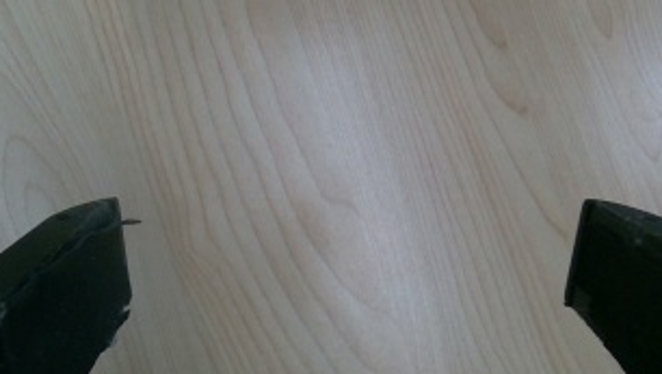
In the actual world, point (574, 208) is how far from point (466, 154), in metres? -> 0.063 metres
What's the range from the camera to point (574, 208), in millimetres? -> 239 millimetres
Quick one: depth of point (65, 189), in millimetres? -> 192 millimetres
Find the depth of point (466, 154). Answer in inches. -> 9.0 inches
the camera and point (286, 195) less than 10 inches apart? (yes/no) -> yes
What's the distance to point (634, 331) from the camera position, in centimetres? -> 7.8 centimetres
